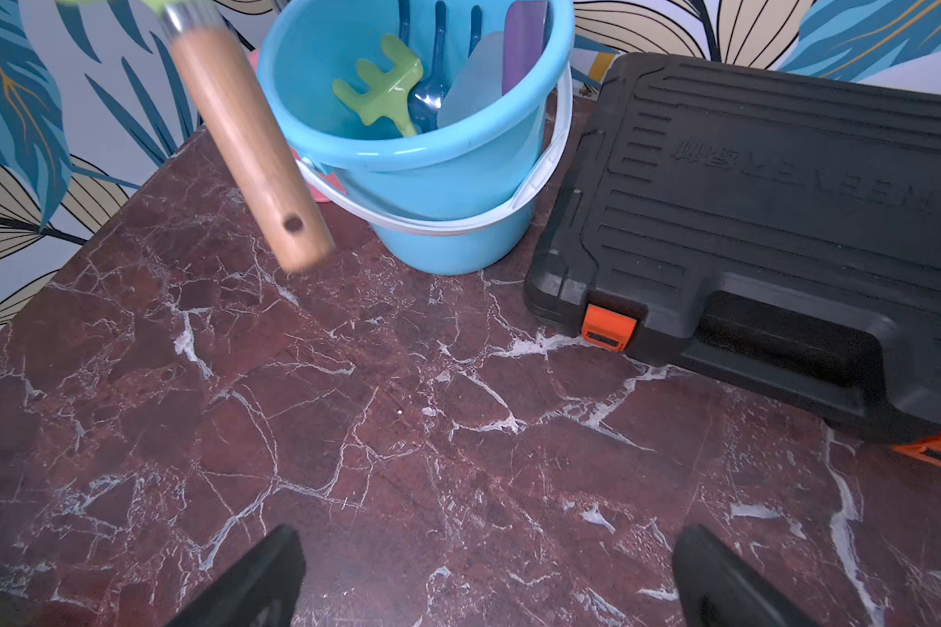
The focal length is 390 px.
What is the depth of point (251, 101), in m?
0.142
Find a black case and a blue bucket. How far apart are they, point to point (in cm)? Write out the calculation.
Black case: at (812, 226), depth ≈ 28.4 cm
Blue bucket: at (443, 188), depth ≈ 26.1 cm
Difference across the image ≈ 26.8 cm
Depth difference = 28.4 - 26.1 = 2.3 cm
Total distance = √(difference across the image² + depth difference²) = √(26.8² + 2.3²) = 26.9 cm
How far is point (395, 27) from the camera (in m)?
0.344
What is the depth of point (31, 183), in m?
0.463
